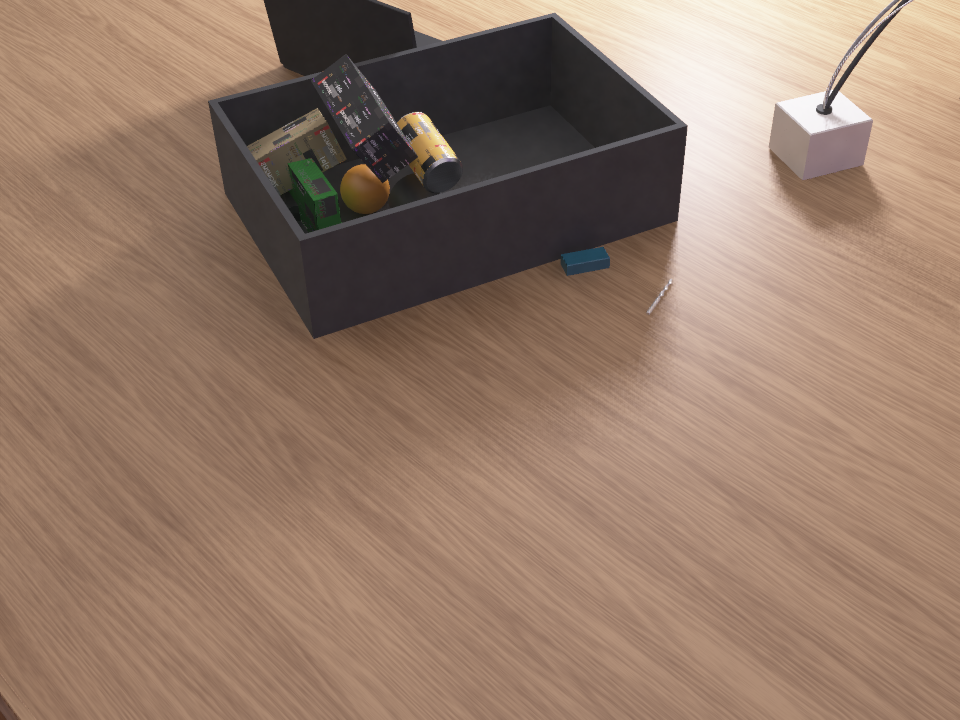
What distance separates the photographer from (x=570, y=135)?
214.4cm

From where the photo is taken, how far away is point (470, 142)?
84.01 inches

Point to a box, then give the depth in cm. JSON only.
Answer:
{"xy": [364, 119], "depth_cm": 181.9}

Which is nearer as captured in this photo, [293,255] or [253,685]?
[253,685]

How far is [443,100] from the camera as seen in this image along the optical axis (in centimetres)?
210.9

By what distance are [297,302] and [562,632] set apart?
650mm

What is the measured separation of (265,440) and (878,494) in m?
0.765

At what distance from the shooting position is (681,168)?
1897 mm

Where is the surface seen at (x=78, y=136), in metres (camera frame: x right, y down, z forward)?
(-0.688, -0.383, 2.177)

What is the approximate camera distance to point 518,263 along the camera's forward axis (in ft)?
6.113

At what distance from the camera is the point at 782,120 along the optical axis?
2044 millimetres

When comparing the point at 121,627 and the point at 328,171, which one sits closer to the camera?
the point at 121,627

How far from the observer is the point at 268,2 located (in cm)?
223.0

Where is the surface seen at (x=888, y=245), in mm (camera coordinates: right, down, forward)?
(613, -172, 1906)

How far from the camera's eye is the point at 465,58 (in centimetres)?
207.8

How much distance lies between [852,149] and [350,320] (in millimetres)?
863

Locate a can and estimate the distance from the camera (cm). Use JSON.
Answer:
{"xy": [430, 154], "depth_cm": 186.6}

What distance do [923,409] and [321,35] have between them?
118.8cm

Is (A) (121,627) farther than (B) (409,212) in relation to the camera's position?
No
